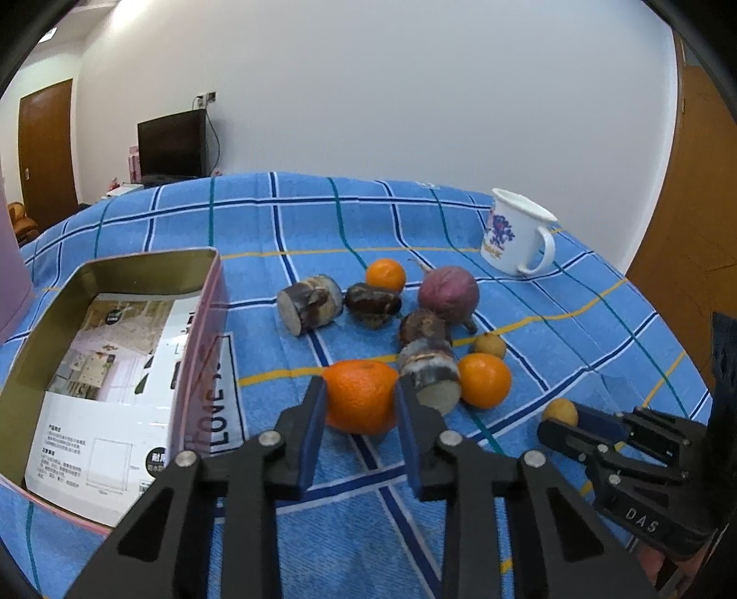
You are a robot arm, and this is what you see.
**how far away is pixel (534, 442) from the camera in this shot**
0.150 meters

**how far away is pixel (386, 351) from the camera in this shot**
0.201 meters

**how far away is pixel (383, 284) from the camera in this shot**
0.230 meters

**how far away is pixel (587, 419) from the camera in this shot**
0.133 meters

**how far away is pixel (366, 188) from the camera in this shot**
0.349 meters

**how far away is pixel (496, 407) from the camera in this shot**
0.173 meters

